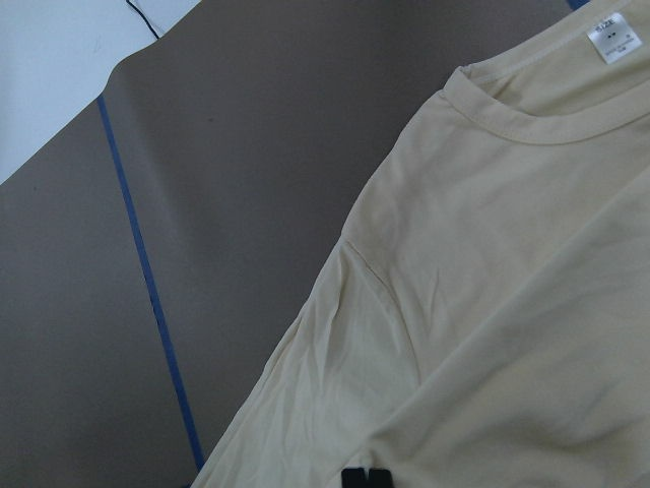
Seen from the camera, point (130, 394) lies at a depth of 17.0in.
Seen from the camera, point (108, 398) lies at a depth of 17.5in.
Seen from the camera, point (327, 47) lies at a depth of 14.7in.
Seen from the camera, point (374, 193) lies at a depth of 13.1in.
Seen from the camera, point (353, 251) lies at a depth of 13.3in.
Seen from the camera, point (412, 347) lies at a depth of 12.2in.
